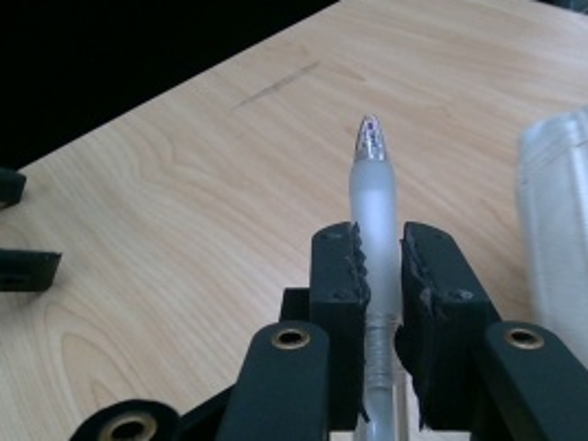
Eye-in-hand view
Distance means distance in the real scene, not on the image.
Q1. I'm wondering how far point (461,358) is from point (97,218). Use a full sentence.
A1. From point (97,218) to point (461,358) it is 0.302m.

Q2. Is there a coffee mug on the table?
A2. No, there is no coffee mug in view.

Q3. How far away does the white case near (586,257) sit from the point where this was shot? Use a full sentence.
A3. The white case near (586,257) is at a depth of 0.122m.

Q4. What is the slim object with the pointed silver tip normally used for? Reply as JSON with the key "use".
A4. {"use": "writing"}

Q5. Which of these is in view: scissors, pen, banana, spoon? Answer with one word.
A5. Pen

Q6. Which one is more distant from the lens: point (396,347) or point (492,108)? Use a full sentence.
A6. Seen from the camera, of point (396,347) and point (492,108) the further one is point (492,108).

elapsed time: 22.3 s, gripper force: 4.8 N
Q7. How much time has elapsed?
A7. 22.3 s

